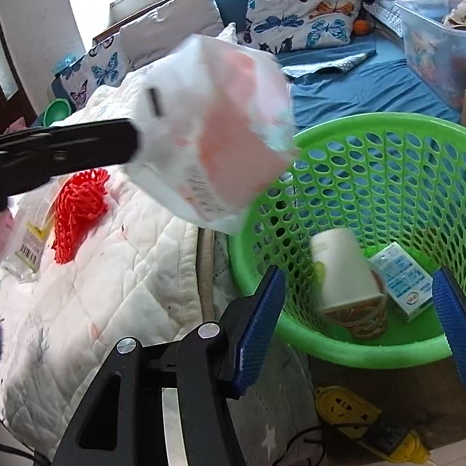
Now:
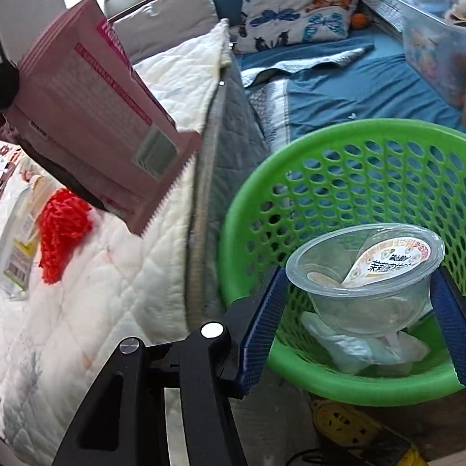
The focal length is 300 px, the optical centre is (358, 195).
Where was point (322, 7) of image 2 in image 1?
[325, 13]
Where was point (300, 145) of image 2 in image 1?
[304, 136]
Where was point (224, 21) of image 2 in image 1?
[231, 25]
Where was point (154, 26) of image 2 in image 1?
[161, 32]
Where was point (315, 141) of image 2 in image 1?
[319, 133]
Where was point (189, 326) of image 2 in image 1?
[200, 294]
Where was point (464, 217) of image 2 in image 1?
[460, 206]
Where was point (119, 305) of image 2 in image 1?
[132, 277]
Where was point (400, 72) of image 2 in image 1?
[402, 76]
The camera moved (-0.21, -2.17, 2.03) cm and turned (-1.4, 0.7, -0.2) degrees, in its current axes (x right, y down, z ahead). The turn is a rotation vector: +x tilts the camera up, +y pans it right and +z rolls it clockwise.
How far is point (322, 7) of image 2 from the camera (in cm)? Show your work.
Match in image 1: (325, 13)
Lens distortion: too large to triangulate
Depth by eye ≈ 123.4 cm
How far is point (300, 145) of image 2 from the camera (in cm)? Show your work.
Match in image 1: (304, 136)
Lens distortion: small
With the camera's turn undone = (304, 136) rotated by (1.4, -0.7, 0.2) degrees = (300, 128)
Parallax in y = 128 − 145 = -17 px
Pixels from centre = 128 − 195 = -67 px
Depth = (focal length × move down − pixels from centre × move ahead) ÷ parallax = (300 × (-2.17) − (-67) × 2.03) ÷ (-17) = (-651 − (-136.01)) ÷ (-17) = -514.99 ÷ (-17) = 30.3 cm
